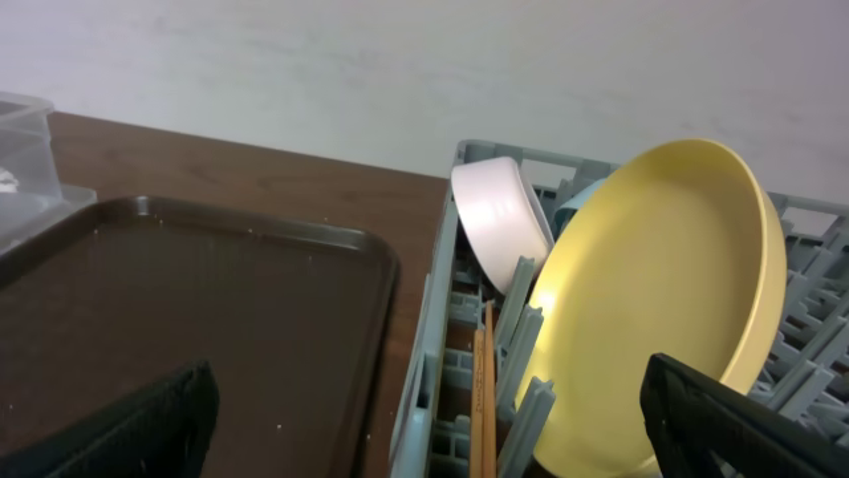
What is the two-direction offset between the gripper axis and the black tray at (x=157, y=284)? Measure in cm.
You'd move 21.5 centimetres to the left and 10.8 centimetres down.
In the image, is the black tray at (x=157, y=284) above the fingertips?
Yes.
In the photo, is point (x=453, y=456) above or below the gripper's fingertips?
In the photo, point (x=453, y=456) is below the gripper's fingertips.
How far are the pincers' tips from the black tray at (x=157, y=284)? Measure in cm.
I'd put it at 33.0 centimetres.
